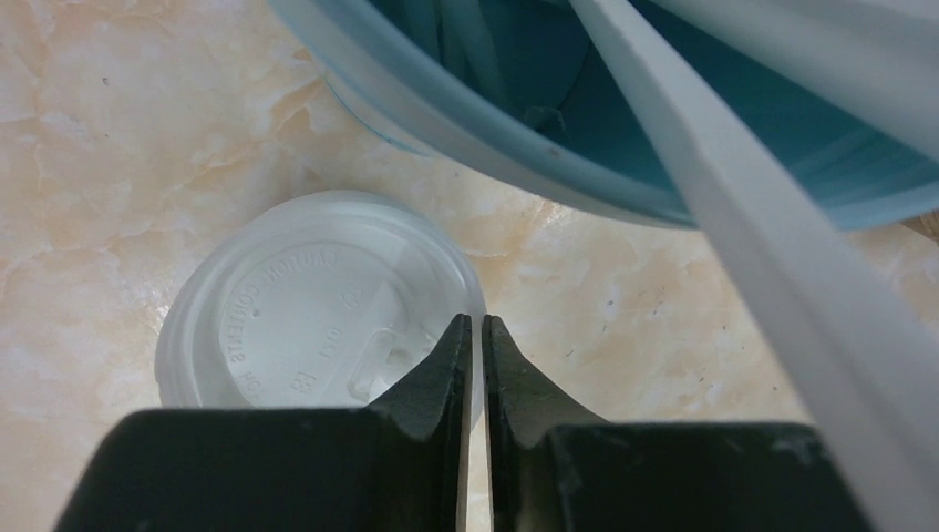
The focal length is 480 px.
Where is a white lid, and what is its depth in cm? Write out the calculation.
Position in the image: (318, 305)
Opposite edges: (175, 301), (482, 296)
Span in the image = sqrt((482 - 175)^2 + (301 - 296)^2) = 307 px
Actual span ≈ 9.4 cm
Depth = focal length * actual span / span in the image = 480 * 9.4 / 307 = 14.7 cm
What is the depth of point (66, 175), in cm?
15.8
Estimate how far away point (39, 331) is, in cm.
16.9
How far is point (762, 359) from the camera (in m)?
0.248
